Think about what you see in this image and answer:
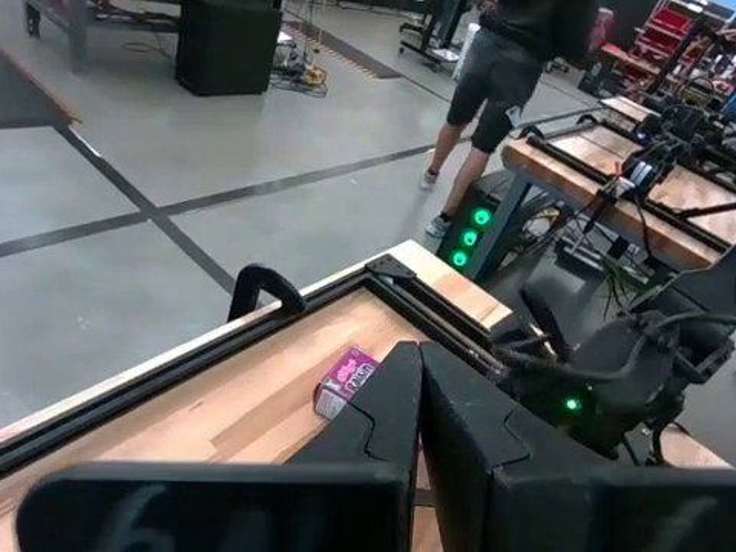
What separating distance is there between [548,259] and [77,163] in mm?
2399

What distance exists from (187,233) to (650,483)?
2.228 meters

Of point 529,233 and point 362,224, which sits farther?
point 362,224

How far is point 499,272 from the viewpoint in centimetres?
235.2

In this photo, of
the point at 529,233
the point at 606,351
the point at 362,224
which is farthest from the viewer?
the point at 362,224

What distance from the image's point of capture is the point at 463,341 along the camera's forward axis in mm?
690

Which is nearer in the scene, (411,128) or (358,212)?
(358,212)

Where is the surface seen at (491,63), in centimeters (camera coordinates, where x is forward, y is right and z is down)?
(243.0, 60.9, -104.5)

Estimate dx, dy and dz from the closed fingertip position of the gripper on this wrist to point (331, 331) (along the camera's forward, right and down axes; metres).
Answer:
(0.535, -0.058, 0.053)

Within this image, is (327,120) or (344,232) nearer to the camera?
(344,232)

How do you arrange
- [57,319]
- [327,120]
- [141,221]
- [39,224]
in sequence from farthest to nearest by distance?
[327,120], [141,221], [39,224], [57,319]

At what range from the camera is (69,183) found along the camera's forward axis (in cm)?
214.4

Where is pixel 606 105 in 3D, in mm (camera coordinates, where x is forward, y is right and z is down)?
(2072, 1009, -723)

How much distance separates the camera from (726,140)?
234.6cm

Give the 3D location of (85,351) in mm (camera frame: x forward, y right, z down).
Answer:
(1514, -860, 231)

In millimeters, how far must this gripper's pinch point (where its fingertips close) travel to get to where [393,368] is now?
21

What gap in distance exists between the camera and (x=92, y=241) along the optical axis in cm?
190.6

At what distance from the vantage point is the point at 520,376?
0.449 m

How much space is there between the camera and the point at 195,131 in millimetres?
2869

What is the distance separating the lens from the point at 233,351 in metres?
0.565

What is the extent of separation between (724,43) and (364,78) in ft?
9.768

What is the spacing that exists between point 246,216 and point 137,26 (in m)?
1.892

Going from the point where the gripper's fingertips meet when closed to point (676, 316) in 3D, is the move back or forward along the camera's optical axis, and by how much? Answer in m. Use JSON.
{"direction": "forward", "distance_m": 0.293}

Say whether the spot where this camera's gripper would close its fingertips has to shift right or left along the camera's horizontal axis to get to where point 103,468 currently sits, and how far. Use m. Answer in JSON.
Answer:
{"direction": "left", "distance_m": 0.031}

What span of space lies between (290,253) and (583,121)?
55.57 inches

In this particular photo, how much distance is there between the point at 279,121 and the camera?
3336 mm

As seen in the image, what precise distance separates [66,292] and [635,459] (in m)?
1.737
